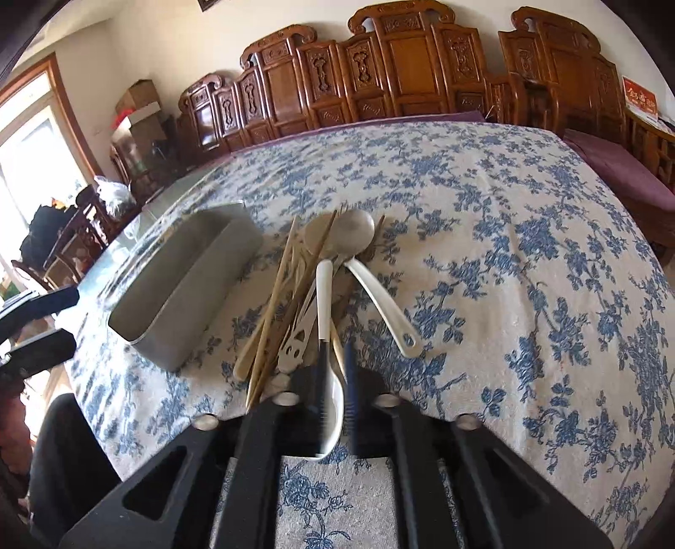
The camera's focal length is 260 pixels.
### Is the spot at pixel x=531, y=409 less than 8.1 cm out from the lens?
no

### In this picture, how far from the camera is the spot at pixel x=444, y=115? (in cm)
It's about 89.0 cm away.

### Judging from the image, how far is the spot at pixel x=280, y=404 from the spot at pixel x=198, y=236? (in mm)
The distance is about 343 mm.

